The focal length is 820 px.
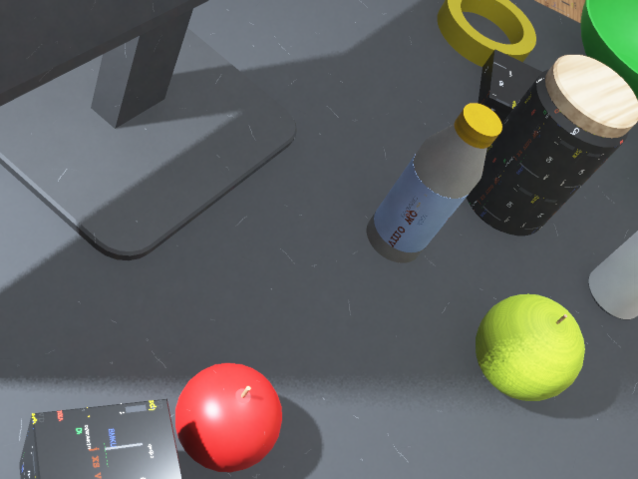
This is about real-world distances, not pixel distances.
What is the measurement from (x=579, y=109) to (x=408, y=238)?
159 millimetres

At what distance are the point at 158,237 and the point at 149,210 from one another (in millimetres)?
23

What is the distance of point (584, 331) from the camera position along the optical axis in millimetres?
686

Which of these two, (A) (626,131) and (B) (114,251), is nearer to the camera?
(B) (114,251)

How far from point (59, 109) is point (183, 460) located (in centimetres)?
27.5

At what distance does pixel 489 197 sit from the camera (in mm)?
696

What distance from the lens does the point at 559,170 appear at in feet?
2.127

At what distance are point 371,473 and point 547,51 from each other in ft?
1.885

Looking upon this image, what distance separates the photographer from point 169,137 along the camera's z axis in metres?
0.628

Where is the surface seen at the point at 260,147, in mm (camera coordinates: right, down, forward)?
(-47, -74, 657)

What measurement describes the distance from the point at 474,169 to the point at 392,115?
0.644ft

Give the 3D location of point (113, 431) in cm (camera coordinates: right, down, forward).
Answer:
(-10.4, 9.7, 41.7)

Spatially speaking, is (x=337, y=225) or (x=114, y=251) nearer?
(x=114, y=251)

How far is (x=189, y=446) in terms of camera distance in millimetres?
469

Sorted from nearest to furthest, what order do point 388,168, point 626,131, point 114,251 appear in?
point 114,251 → point 626,131 → point 388,168

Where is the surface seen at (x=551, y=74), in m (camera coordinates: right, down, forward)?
(0.178, -0.126, 0.632)

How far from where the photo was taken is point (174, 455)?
0.422 metres

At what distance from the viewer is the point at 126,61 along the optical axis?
56.6 centimetres

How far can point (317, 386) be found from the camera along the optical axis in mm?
560

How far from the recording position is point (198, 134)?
641mm

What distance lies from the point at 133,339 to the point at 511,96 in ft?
1.494

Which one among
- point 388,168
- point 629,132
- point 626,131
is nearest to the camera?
point 626,131

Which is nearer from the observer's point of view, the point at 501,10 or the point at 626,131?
the point at 626,131
